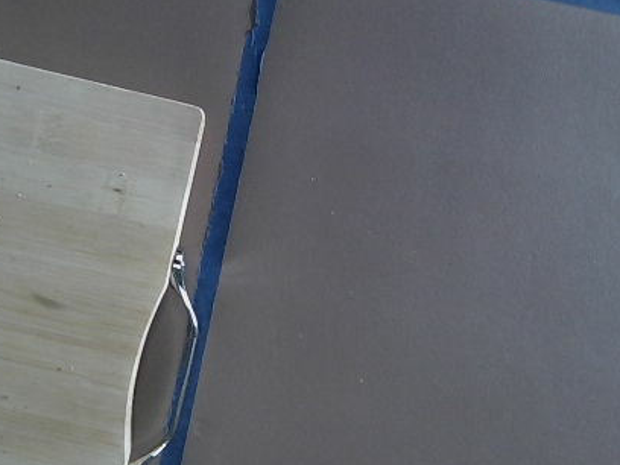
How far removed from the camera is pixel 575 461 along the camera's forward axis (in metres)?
0.347

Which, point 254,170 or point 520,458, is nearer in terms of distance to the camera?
point 254,170

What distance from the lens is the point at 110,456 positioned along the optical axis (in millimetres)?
313

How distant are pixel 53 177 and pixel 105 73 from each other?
52 mm

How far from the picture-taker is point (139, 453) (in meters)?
0.323

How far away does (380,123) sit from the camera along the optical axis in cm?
32.6

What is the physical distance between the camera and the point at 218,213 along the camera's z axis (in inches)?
12.61

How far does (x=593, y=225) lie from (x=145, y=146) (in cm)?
21.0

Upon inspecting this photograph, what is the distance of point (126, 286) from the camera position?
1.010ft

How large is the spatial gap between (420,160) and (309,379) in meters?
0.114

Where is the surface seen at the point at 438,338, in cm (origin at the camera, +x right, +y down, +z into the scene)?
(6.0, 5.0, 33.6)

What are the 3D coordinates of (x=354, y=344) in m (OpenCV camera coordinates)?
(0.021, 0.052, 0.332)

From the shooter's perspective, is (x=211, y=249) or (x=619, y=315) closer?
(x=211, y=249)

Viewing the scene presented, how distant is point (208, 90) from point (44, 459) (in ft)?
0.602

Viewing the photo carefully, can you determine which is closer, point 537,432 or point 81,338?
point 81,338

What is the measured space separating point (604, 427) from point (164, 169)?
0.788ft

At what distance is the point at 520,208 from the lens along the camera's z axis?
336 mm

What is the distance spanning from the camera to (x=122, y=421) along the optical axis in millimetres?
312

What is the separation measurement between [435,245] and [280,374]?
0.094 metres

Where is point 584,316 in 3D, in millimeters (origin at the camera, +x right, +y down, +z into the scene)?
(128, 40, 343)

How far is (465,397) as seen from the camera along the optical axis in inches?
13.35
